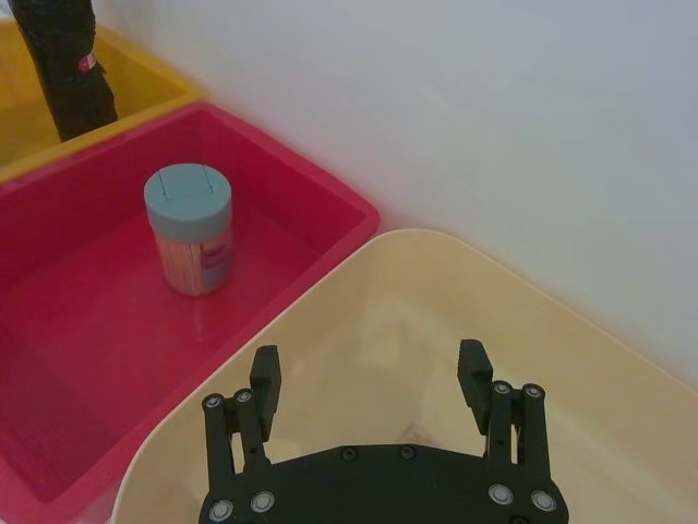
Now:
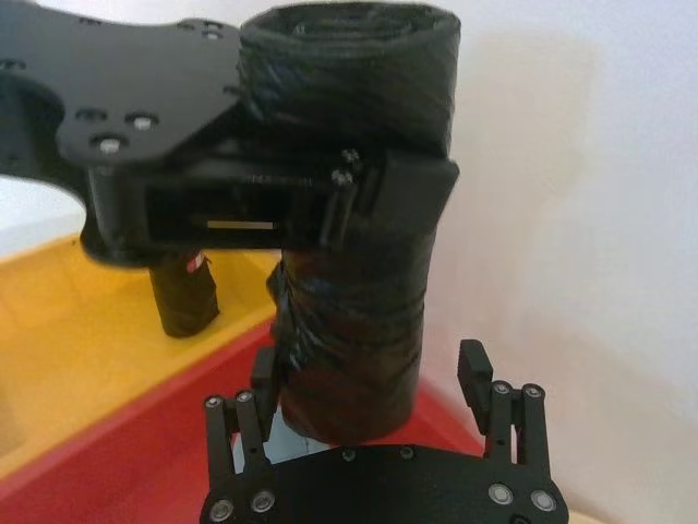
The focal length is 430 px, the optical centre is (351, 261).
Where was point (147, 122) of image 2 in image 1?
out of view
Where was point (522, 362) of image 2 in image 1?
[403, 109]
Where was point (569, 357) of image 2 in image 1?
[437, 91]
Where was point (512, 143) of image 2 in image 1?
out of view
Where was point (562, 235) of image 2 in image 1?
out of view
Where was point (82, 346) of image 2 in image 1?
out of view
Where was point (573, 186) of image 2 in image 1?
out of view
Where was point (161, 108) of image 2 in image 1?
out of view
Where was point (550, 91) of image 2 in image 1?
out of view
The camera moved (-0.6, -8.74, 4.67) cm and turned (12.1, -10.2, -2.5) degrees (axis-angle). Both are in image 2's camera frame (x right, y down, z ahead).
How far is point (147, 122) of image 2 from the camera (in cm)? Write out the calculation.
Match in image 1: out of view, so can't triangulate
Estimated depth: about 9.0 cm
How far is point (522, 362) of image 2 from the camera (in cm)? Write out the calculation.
Match in image 1: (403, 109)
Lens distortion: small
With the camera's turn undone = (403, 109) rotated by (-12.1, 10.2, 2.5) degrees = (483, 206)
Shift in y = 206 - 362 = -156 px
Pixels from centre = 206 - 261 = -55 px
Depth = (focal length * move down - pixels from centre * move ahead) / shift = (430 * (-8.74) - (-55) * 4.67) / (-156) = (-3758.2 - (-256.85)) / (-156) = -3501.35 / (-156) = 22.4 cm
